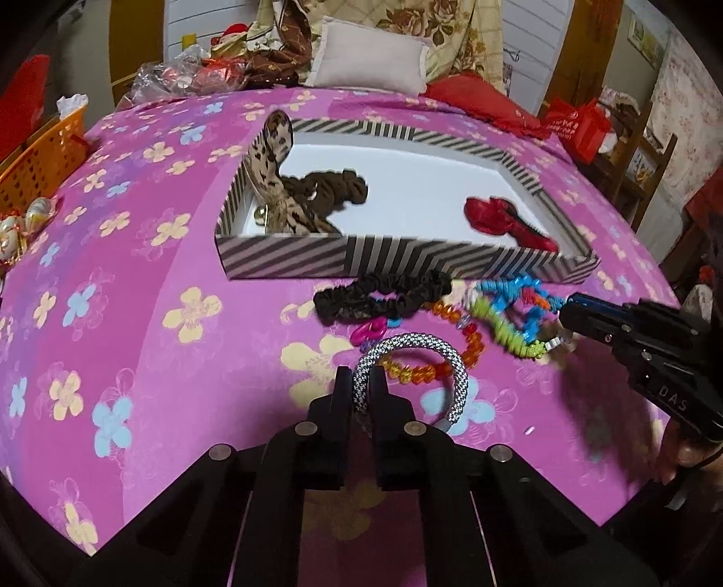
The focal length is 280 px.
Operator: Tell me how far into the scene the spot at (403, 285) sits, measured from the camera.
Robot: 17.0 cm
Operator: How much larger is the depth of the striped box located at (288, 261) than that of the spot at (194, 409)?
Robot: 4.3 cm
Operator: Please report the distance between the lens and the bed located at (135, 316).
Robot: 14.0 cm
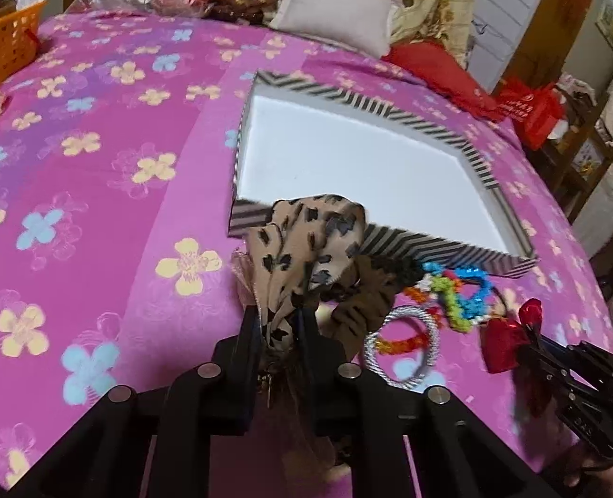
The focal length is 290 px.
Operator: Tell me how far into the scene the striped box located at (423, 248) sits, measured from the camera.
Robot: 21.0 cm
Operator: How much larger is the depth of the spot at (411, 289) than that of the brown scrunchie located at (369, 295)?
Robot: 5.0 cm
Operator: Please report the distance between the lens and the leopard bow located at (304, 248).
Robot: 12.1 cm
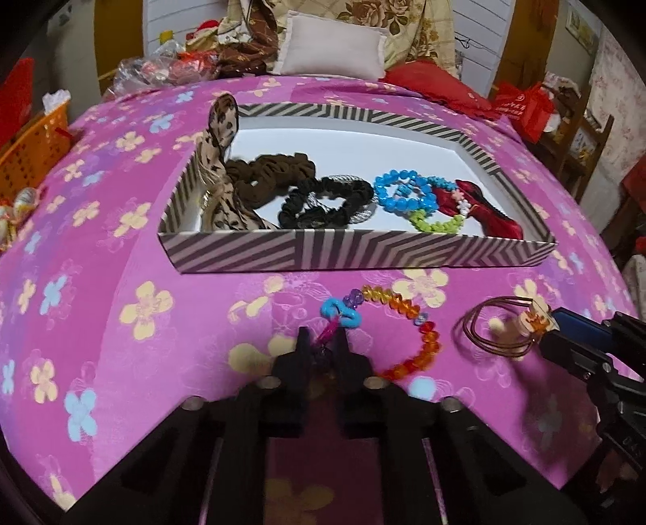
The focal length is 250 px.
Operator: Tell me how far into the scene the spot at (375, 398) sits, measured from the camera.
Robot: 7.3 cm
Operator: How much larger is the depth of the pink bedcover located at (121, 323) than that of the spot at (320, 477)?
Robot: 2.9 cm
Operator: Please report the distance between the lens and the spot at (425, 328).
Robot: 13.7 cm
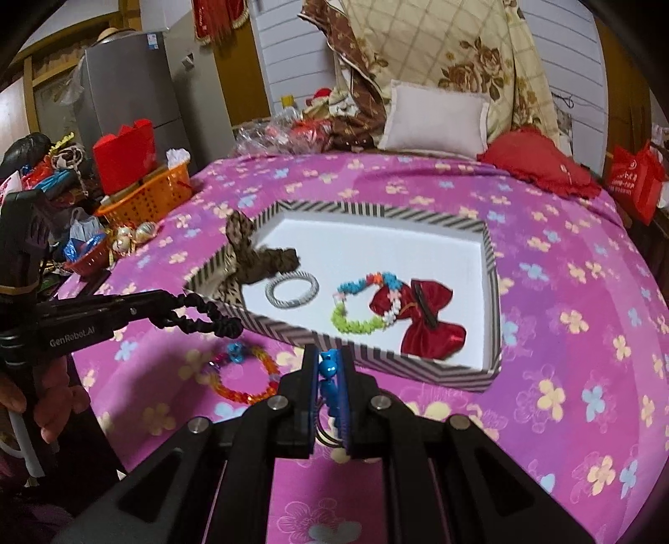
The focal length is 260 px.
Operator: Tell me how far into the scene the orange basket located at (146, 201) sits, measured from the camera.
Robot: 55.2 cm
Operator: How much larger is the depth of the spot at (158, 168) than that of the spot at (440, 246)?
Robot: 26.9 cm
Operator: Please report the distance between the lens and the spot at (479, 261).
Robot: 27.7 cm
